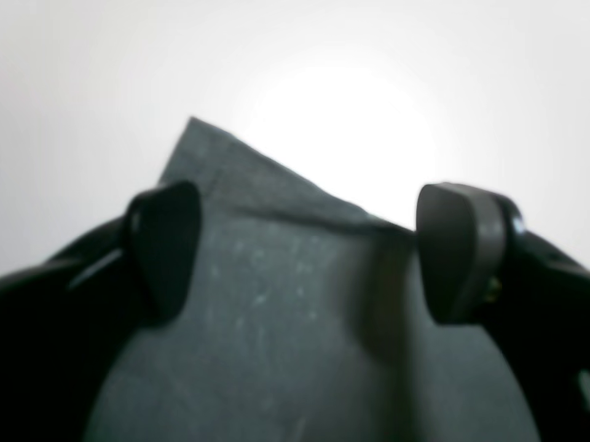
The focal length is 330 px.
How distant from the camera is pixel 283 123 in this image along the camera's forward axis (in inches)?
5.19

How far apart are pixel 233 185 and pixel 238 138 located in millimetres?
21

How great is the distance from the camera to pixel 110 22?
128 millimetres

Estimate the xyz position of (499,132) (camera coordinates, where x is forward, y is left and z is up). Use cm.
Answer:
(15.0, -9.5, 4.1)

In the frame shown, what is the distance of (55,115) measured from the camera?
4.64 inches

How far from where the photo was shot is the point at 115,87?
4.87 inches

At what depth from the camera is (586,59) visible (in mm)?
170

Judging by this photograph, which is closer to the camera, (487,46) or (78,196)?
(78,196)

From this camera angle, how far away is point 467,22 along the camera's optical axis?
16.0 centimetres

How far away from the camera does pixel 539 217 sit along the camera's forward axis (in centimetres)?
14.5

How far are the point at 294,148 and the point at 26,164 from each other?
0.295ft

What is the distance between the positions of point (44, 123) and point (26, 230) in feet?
0.121

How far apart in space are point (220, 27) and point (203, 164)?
0.202 ft

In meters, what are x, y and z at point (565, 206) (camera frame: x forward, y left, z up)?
(0.148, -0.126, 0.007)

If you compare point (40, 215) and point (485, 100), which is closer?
point (40, 215)

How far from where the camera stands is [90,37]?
126mm

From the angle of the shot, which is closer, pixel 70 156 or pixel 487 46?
pixel 70 156

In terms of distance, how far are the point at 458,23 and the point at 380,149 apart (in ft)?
0.272

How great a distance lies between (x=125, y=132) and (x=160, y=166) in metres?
0.017

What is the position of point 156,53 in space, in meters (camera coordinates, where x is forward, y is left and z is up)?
(0.129, 0.052, 0.063)

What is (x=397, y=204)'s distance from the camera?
13.2 cm
